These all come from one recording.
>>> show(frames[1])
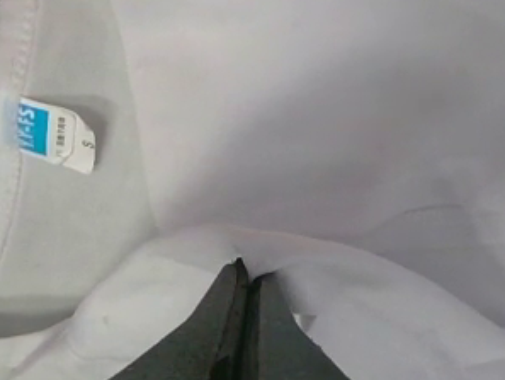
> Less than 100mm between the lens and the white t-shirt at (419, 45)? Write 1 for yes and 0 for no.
0
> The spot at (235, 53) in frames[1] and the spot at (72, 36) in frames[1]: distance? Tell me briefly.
I get 53mm.
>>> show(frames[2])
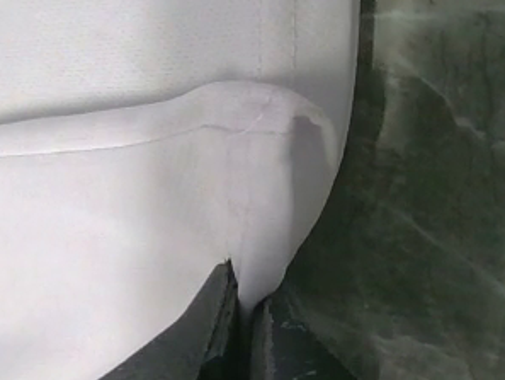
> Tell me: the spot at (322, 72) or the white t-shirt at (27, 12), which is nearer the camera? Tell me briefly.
the spot at (322, 72)
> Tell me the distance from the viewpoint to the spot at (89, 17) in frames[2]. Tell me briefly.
Depth: 158mm.
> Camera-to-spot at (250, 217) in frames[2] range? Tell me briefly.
Estimated at 145mm.
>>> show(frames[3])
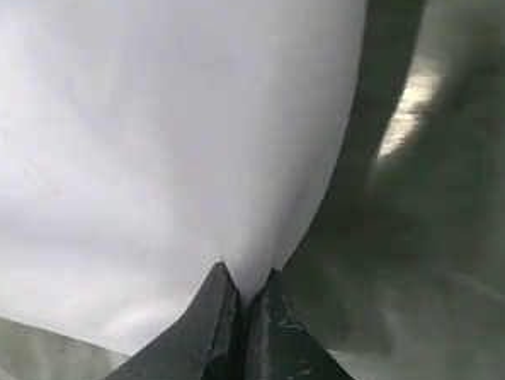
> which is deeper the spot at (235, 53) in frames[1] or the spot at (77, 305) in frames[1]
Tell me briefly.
Farther: the spot at (77, 305) in frames[1]
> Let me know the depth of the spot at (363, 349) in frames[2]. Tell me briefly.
The spot at (363, 349) in frames[2] sits about 156mm away.
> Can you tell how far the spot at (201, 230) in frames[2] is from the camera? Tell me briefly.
The spot at (201, 230) in frames[2] sits about 159mm away.
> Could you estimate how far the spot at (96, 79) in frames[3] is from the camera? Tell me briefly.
About 177mm.
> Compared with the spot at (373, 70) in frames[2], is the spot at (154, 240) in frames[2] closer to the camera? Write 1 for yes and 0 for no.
0
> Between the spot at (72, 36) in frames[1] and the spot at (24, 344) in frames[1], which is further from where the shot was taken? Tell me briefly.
Probably the spot at (24, 344) in frames[1].
